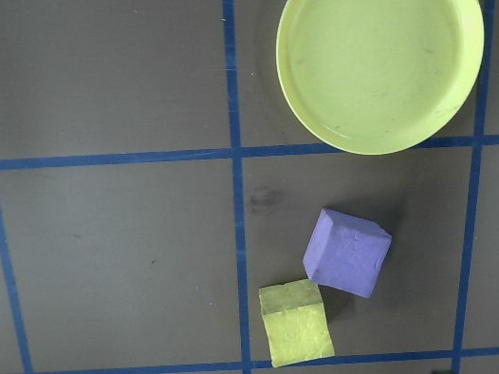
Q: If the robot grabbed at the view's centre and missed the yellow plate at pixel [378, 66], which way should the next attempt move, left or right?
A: right
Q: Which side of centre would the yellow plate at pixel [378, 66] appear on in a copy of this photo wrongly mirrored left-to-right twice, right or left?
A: right
